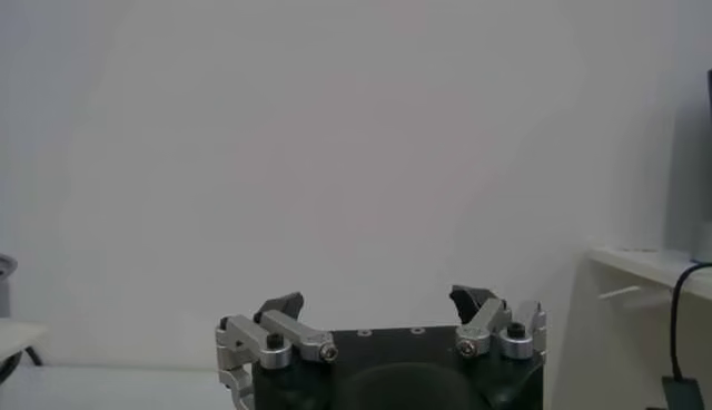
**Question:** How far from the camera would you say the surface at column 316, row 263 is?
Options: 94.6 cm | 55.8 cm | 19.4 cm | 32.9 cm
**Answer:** 55.8 cm

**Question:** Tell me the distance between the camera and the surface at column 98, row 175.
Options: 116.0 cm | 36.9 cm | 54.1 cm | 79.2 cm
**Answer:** 54.1 cm

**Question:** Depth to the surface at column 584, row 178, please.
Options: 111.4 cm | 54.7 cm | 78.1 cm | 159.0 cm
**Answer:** 54.7 cm

